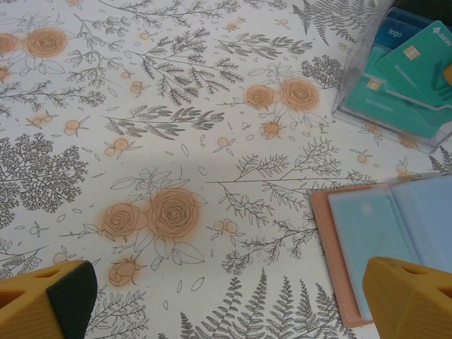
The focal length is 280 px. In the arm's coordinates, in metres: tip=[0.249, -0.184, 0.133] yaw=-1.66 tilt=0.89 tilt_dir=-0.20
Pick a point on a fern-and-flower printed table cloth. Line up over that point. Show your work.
Fern-and-flower printed table cloth: at (171, 137)
Going straight down, the gripper lands at: (208, 288)
Gap right in the picture ≈ -0.034 m
Gap up in the picture ≈ 0.126 m
Picture right, in the arm's axes = (cos(yaw), sin(yaw)) = (cos(-1.66), sin(-1.66)) = (-0.089, -0.996)
Picture up, in the arm's axes = (-sin(yaw), cos(yaw)) = (0.996, -0.089)
Move = gap right * picture right + gap up * picture up = -0.034 * (-0.089, -0.996) + 0.126 * (0.996, -0.089) = (0.129, 0.023) m
Goal = tip + move = (0.249, -0.184) + (0.129, 0.023) = (0.378, -0.161) m
Length of the move = sqrt(0.129^2 + 0.023^2) = 0.131 m
Already lined up (within 0.02 m)? 0.131 >= 0.02, so no
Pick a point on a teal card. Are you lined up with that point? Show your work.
Teal card: at (413, 67)
Going straight down, the gripper lands at: (208, 288)
Gap right in the picture ≈ 0.174 m
Gap up in the picture ≈ 0.174 m
Picture right, in the arm's axes = (cos(yaw), sin(yaw)) = (cos(-1.66), sin(-1.66)) = (-0.089, -0.996)
Picture up, in the arm's axes = (-sin(yaw), cos(yaw)) = (0.996, -0.089)
Move = gap right * picture right + gap up * picture up = 0.174 * (-0.089, -0.996) + 0.174 * (0.996, -0.089) = (0.158, -0.189) m
Goal = tip + move = (0.249, -0.184) + (0.158, -0.189) = (0.407, -0.373) m
Length of the move = sqrt(0.158^2 + (-0.189)^2) = 0.246 m
Lined up (within 0.02 m)? 0.246 >= 0.02, so no
